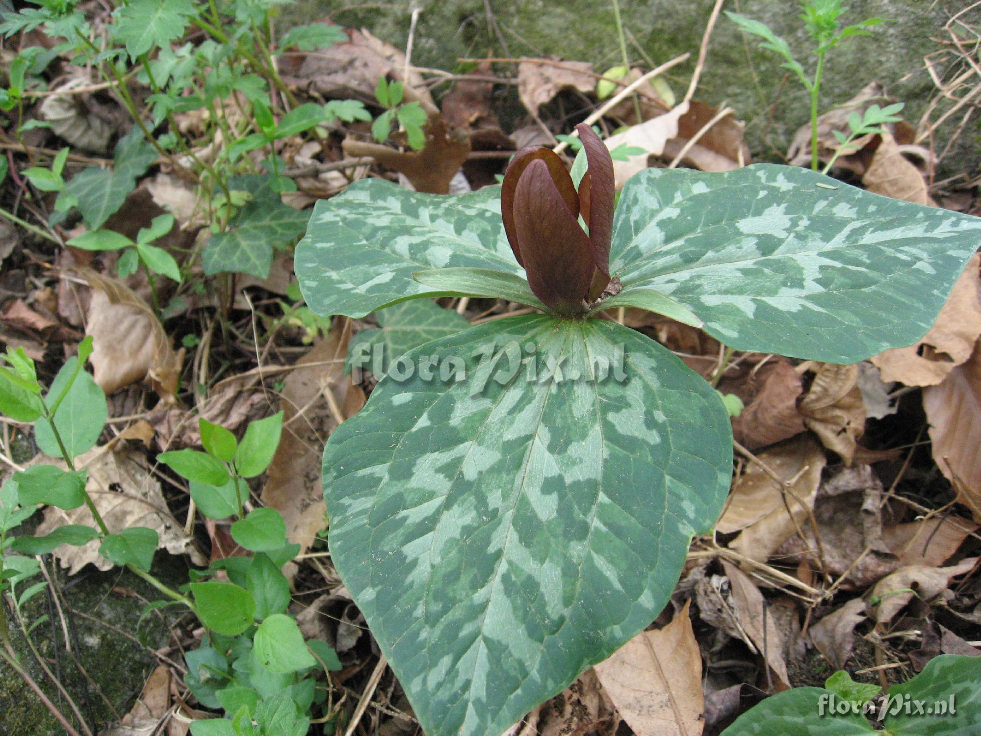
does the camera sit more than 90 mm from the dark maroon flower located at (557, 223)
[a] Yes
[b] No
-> [a]
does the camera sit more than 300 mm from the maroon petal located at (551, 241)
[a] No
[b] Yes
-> [a]
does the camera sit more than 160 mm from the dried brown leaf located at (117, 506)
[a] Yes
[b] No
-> [a]
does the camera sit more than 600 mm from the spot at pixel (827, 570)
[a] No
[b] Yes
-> [a]
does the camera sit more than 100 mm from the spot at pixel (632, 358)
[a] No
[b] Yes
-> [b]
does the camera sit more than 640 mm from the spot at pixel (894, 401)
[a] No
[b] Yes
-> [a]
